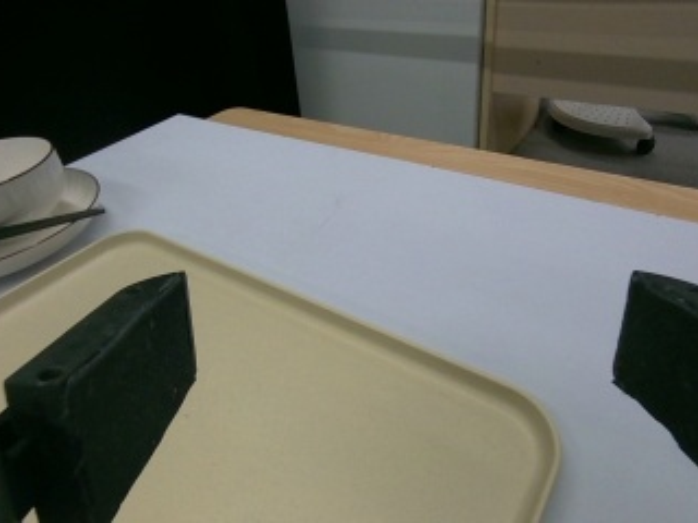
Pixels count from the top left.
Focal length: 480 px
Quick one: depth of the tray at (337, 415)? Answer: ~25.1 cm.
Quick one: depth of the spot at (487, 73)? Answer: ~138.4 cm.
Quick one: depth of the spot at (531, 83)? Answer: ~134.0 cm.
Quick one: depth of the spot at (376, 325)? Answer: ~28.6 cm.
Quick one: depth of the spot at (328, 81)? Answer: ~167.1 cm.
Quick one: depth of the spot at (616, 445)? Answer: ~22.2 cm.
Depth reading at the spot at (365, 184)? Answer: ~45.5 cm.
